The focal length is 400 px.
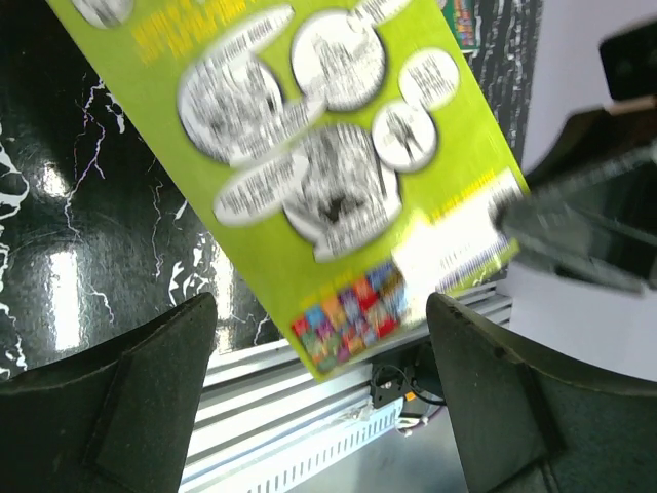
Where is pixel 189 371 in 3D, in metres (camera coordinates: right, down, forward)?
(-0.041, 0.035, 0.116)

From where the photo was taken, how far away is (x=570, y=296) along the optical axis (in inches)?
27.43

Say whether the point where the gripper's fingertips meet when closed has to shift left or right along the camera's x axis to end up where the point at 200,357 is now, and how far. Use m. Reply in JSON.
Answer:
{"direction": "left", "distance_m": 0.039}

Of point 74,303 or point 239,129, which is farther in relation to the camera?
point 74,303

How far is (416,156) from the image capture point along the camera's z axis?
163mm

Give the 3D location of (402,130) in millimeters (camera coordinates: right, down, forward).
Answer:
(29, -48, 160)

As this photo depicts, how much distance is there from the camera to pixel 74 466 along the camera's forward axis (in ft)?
0.214

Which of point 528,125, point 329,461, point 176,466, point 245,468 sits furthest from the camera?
point 528,125

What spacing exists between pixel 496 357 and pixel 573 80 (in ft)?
2.435

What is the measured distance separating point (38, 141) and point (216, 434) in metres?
0.264

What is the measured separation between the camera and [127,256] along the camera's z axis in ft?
0.905

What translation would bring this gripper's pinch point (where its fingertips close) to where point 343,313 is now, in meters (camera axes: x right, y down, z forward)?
(0.007, 0.007, 0.016)

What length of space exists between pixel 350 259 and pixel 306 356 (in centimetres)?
4.4

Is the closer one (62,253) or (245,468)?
(62,253)

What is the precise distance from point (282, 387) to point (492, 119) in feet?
1.041

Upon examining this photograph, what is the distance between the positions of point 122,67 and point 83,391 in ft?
0.372

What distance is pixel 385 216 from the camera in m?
0.162

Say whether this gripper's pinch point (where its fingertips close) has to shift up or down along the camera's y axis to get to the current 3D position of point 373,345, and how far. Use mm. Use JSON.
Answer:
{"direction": "down", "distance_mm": 22}

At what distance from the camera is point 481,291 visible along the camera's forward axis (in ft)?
2.332

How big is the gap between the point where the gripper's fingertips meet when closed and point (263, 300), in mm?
26

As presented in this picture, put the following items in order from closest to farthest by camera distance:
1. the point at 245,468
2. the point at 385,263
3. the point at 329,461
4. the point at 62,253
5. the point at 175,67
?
1. the point at 175,67
2. the point at 385,263
3. the point at 62,253
4. the point at 245,468
5. the point at 329,461

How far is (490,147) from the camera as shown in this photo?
0.563 feet

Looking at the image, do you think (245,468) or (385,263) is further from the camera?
(245,468)

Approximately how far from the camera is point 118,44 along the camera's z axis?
0.435ft

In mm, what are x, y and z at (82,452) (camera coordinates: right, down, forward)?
(-41, 33, 65)

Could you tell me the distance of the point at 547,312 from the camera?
72.9 centimetres
